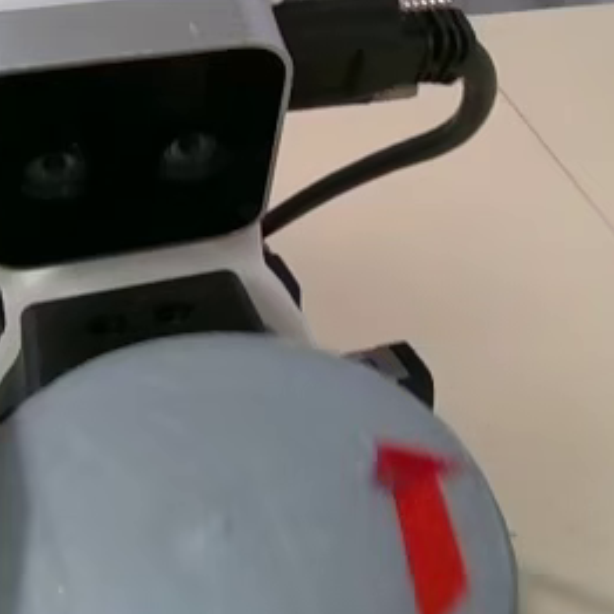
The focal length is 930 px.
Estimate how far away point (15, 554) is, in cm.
7.4
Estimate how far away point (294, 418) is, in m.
0.080
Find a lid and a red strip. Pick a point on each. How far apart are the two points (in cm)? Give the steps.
Lid: at (174, 612), depth ≈ 6.7 cm
Red strip: at (401, 469), depth ≈ 7.8 cm
Gap across the image ≈ 2.0 cm
Depth gap = 7.8 - 6.7 = 1.1 cm
Straight-line distance = sqrt(gap across the image^2 + depth gap^2) = sqrt(2.0^2 + 1.1^2) = 2.3 cm
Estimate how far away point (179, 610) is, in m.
0.067
